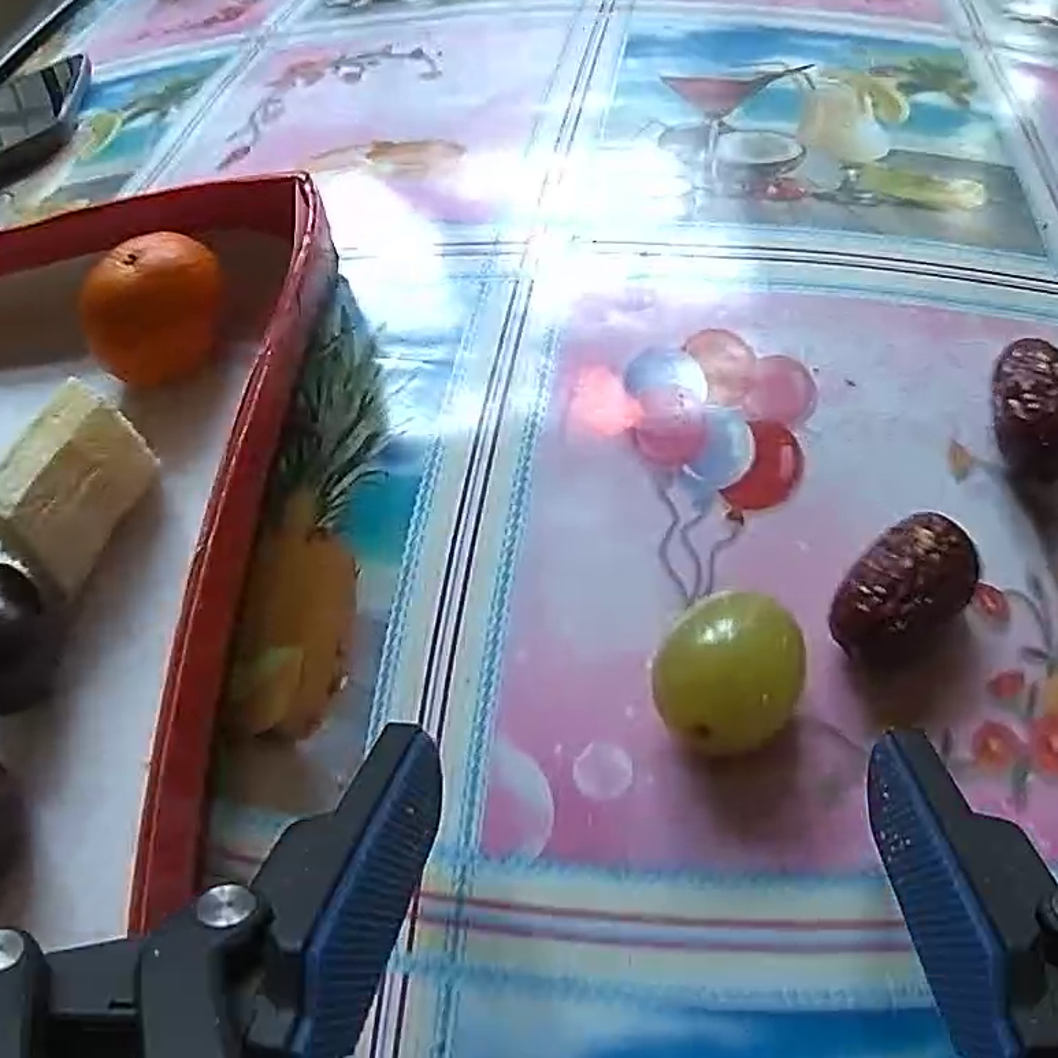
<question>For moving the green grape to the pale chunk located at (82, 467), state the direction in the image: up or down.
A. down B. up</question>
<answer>B</answer>
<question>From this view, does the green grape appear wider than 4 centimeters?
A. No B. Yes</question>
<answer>A</answer>
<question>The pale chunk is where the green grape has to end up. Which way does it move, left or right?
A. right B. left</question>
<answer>B</answer>
